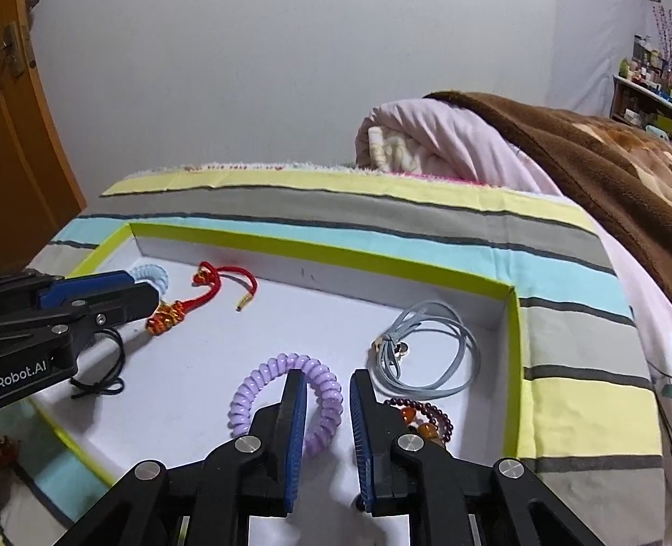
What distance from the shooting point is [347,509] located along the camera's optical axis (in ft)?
0.351

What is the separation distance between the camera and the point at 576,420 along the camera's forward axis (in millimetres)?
119

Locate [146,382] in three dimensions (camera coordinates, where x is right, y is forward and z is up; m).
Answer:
(-0.105, 0.154, -0.059)

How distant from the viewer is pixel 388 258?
171 mm

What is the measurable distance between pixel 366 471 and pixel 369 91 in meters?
1.282

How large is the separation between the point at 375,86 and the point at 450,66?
1.107 feet

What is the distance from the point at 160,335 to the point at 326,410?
4.48 inches

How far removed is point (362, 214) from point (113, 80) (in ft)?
3.865

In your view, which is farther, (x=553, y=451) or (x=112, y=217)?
(x=112, y=217)

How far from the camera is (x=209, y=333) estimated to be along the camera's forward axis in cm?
17.8

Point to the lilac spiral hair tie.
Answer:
(330,399)

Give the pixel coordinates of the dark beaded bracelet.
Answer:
[430, 412]

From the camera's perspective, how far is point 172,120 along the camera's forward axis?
39.38 inches

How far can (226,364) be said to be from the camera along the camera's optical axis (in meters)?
0.163

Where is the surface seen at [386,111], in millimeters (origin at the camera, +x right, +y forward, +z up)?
(94, 549, 298)

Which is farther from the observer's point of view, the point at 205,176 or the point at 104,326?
the point at 205,176

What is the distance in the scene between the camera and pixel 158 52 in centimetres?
81.5

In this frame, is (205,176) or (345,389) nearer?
(345,389)

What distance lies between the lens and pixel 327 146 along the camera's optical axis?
4.028 ft
